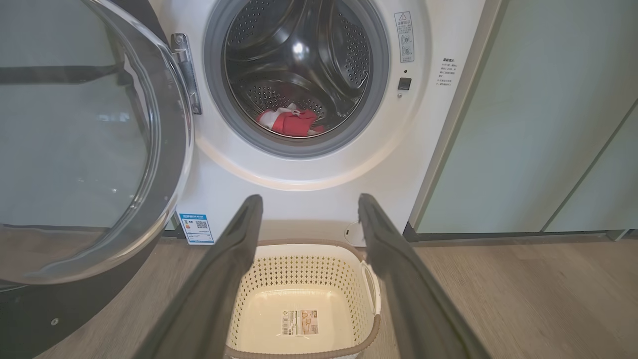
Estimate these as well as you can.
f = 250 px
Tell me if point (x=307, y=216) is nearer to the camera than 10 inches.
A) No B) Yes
A) No
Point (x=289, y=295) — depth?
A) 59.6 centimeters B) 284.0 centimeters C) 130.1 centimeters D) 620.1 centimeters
A) 59.6 centimeters
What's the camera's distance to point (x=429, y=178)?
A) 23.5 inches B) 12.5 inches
A) 23.5 inches
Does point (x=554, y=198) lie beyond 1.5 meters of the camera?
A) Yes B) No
B) No
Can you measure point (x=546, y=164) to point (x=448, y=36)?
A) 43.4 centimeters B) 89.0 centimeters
A) 43.4 centimeters
